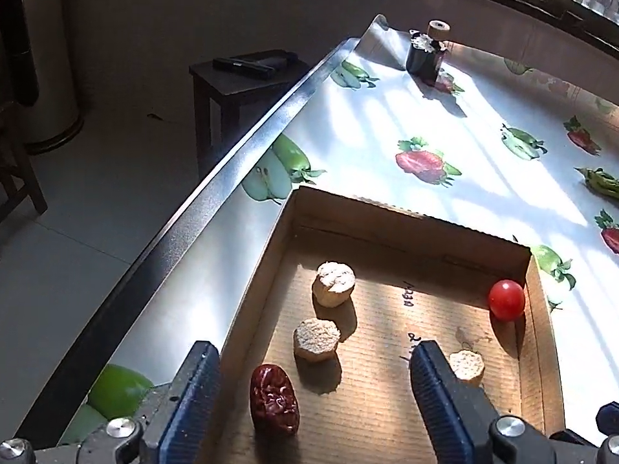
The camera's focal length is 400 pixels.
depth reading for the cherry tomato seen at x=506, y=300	0.273 meters
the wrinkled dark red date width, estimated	0.025 meters
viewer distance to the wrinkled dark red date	0.201 meters
